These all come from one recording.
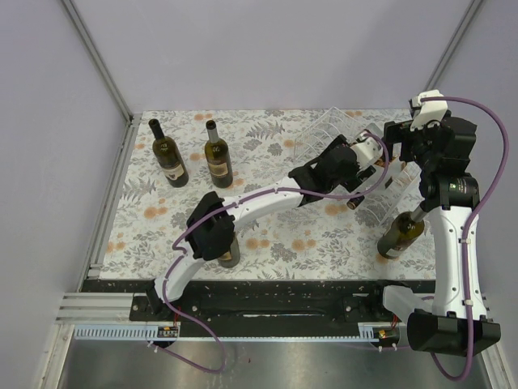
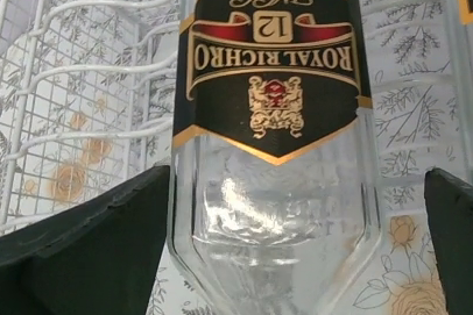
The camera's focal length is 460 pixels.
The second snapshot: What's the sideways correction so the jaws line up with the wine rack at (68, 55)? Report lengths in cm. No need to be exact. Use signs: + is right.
-23
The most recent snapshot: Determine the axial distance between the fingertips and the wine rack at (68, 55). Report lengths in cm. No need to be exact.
25
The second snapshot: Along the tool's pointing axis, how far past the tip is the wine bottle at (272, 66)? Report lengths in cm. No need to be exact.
2
